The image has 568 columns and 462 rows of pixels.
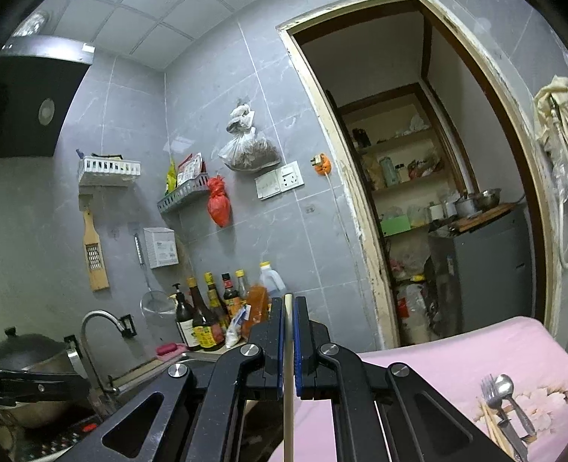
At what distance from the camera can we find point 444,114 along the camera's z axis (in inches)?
53.62

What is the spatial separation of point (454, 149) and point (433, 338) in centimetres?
149.4

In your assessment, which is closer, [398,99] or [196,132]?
[196,132]

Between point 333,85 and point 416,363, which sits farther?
point 333,85

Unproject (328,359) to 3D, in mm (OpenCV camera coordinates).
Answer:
(16, 45, 71)

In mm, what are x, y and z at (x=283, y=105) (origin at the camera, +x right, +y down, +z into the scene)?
(-4, -471, 771)

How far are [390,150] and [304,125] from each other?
57.40 inches

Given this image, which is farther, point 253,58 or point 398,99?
point 398,99

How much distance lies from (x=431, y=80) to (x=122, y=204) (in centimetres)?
220.2

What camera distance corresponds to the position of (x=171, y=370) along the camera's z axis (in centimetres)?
6.2

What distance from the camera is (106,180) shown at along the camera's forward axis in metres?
0.666

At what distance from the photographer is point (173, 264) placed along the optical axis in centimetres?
92.0

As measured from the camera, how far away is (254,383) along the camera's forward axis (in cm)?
6.5

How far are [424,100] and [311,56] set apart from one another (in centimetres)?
107.2

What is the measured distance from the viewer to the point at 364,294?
0.687 m

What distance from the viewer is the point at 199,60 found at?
96.7cm

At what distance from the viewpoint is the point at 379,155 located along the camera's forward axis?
1.876 meters

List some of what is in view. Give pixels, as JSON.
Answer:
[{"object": "chopstick", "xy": [288, 387]}]
